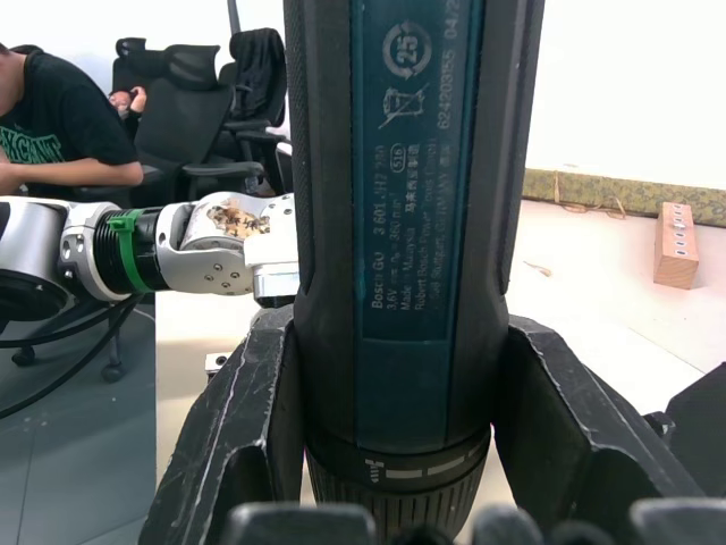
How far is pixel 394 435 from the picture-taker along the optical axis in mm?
73

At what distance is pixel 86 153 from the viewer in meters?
1.156

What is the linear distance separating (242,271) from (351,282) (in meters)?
0.226

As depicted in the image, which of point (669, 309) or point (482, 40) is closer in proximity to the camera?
point (482, 40)

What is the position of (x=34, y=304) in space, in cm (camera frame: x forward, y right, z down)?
(27.6, -20.8, 2.3)

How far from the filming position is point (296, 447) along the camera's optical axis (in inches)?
2.92

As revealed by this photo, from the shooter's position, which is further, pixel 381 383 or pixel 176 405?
pixel 176 405

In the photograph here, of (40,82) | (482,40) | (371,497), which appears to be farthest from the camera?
(40,82)

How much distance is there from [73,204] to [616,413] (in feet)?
1.062

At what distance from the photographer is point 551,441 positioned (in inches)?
2.49

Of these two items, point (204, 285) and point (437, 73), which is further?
point (204, 285)

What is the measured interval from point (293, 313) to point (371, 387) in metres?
0.019

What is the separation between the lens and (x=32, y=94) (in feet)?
3.578

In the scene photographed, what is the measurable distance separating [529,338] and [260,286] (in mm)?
136

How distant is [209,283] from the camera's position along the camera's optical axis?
0.282 metres

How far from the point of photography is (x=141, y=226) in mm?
272

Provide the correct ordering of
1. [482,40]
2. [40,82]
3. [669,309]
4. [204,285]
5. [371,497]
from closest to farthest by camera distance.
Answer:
[482,40] → [371,497] → [204,285] → [669,309] → [40,82]

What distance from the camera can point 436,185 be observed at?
6.0cm

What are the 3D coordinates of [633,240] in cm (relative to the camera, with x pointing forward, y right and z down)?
(53.0, 31.4, -3.3)

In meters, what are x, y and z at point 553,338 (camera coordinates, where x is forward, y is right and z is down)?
(0.074, 0.030, 0.012)

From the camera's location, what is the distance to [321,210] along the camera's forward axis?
0.063 m

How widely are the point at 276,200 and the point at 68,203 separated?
136mm
